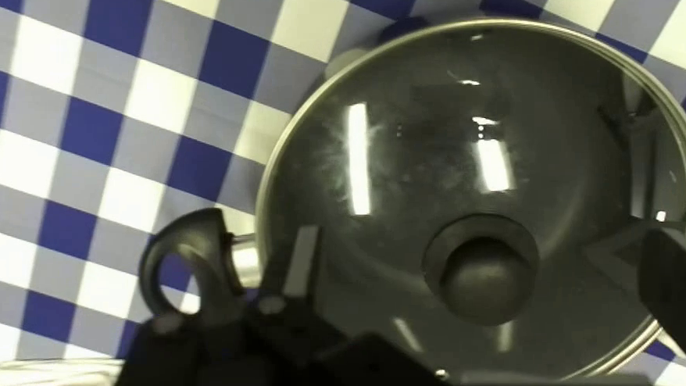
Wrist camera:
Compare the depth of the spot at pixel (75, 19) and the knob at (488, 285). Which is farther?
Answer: The spot at pixel (75, 19), it's more distant.
